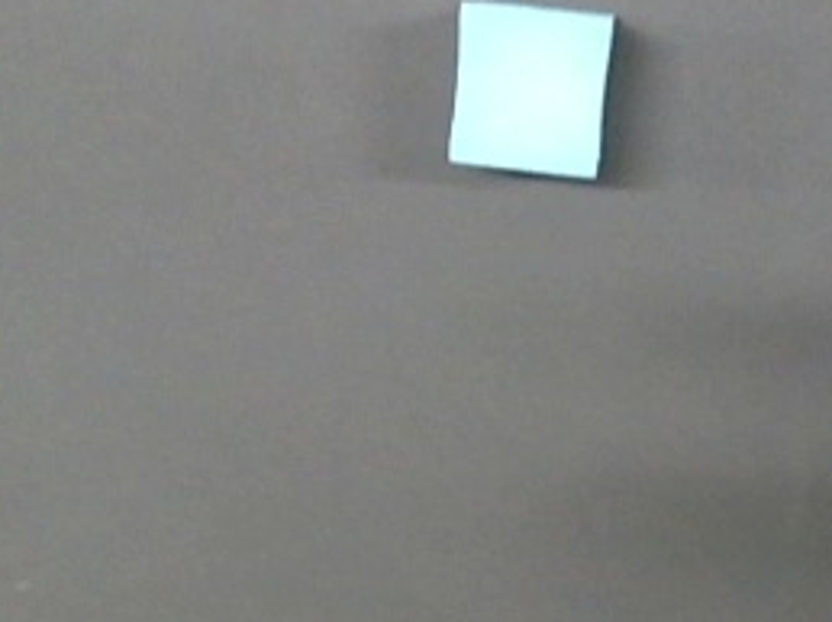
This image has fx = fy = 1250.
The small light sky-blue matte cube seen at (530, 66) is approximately 57 mm in width.
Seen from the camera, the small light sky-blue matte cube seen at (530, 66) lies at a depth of 485 mm.
